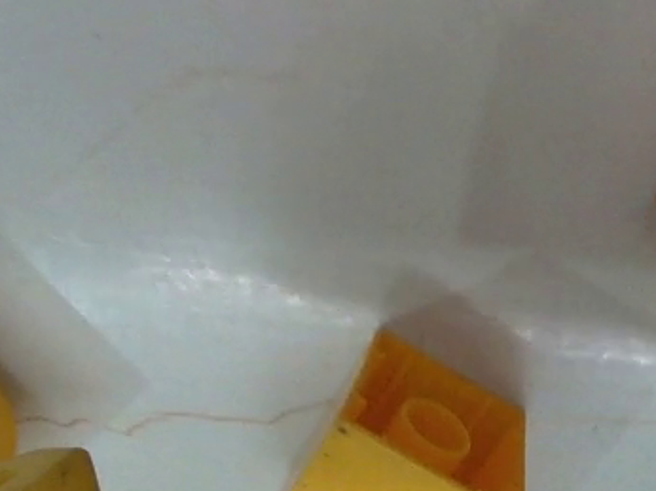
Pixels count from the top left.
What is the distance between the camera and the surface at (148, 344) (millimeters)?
Close to 150 mm.
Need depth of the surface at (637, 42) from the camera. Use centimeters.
Depth: 11 cm.
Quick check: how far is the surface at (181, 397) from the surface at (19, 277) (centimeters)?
~4 cm
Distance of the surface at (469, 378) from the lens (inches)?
Looks like 5 in.
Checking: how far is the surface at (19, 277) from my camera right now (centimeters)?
Somewhere near 15 cm.
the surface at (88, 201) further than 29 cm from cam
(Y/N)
N.
